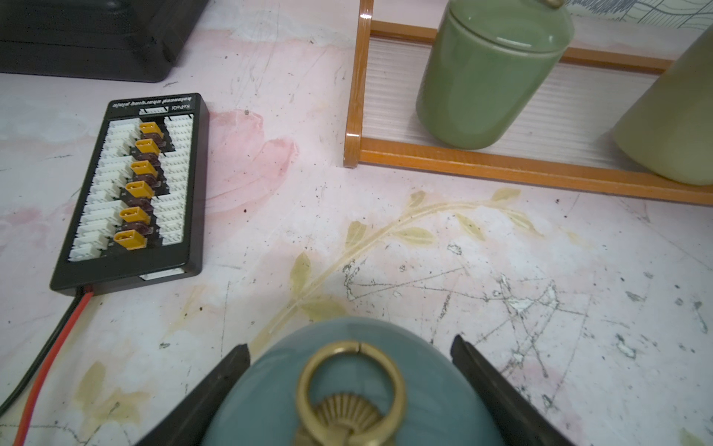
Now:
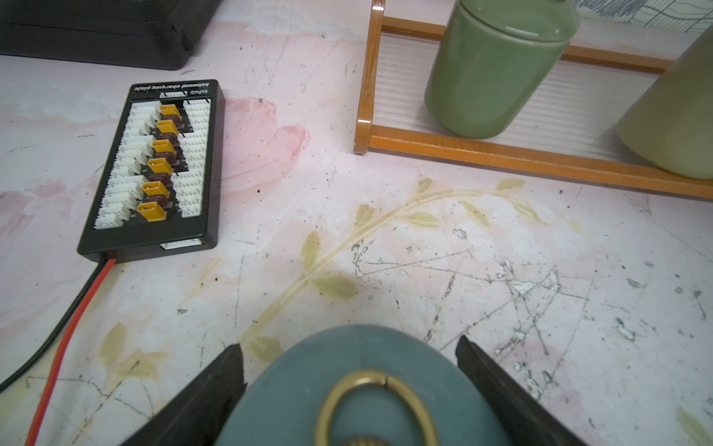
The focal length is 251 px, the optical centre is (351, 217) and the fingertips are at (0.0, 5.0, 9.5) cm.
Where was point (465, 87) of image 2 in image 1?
[457, 99]
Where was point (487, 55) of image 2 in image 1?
[479, 66]
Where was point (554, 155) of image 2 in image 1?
[549, 164]
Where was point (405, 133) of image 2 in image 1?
[396, 145]
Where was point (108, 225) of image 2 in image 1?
[84, 256]
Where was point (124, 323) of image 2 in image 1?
[103, 361]
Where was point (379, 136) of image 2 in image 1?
[369, 150]
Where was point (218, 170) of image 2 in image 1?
[202, 190]
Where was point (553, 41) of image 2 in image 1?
[547, 51]
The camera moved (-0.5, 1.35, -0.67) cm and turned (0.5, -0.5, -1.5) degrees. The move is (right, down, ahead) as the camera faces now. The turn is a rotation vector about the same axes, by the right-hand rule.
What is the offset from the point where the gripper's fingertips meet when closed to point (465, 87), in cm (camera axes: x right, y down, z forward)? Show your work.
Same point in image 1: (457, 99)
Lens distortion: small, but non-square pixels can throw off triangulation
Depth by eye ≈ 17.0 cm
Right of the camera ≈ 7.7 cm
Down from the camera ≈ -8.2 cm
From the fingertips = (right, down, depth) − fingertips = (7.7, -8.2, 17.0) − (0.0, 5.0, 9.5) = (7.7, -13.2, 7.5) cm
Between the fingers? no
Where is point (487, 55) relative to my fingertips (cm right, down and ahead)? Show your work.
Same point in image 1: (479, 66)
Lens distortion: small, but non-square pixels can throw off triangulation
Depth by eye ≈ 15.1 cm
Right of the camera ≈ 8.2 cm
Down from the camera ≈ -9.1 cm
From the fingertips = (right, down, depth) − fingertips = (8.2, -9.1, 15.1) − (0.0, 5.0, 9.5) = (8.2, -14.1, 5.6) cm
Between the fingers? no
